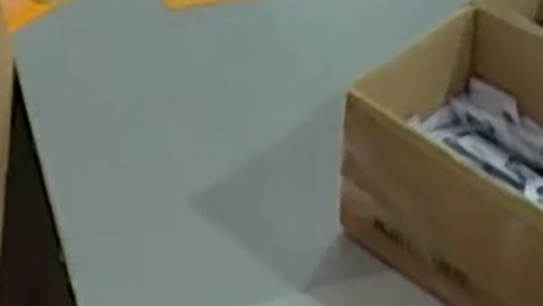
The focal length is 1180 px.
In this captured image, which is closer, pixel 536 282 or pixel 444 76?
pixel 536 282

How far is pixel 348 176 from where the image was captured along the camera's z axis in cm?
44.9

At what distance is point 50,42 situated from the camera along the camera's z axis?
0.59 metres

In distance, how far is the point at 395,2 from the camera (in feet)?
2.05

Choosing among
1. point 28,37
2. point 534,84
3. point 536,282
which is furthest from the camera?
point 28,37

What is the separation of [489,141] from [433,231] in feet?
0.21

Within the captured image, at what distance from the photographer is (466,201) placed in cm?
41.4

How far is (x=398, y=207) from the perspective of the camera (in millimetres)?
446

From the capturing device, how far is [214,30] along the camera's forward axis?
604 mm

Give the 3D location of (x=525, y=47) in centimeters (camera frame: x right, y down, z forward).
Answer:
(10.2, -4.3, 46.6)

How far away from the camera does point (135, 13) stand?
583mm

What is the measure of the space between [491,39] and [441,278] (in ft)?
0.32

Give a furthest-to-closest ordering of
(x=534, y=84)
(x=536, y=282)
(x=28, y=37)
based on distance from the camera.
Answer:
(x=28, y=37) → (x=534, y=84) → (x=536, y=282)

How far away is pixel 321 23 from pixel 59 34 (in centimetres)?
13.4

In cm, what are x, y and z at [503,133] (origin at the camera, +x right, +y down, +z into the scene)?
(9.7, -0.8, 48.4)

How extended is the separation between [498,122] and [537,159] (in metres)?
0.02

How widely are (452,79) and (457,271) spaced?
0.08 meters

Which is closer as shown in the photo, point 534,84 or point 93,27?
point 534,84

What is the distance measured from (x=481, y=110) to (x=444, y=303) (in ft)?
0.28

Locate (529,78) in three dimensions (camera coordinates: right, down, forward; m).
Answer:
(0.105, -0.031, 0.474)

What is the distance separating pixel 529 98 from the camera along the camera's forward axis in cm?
47.9

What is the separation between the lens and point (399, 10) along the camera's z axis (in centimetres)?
63.2
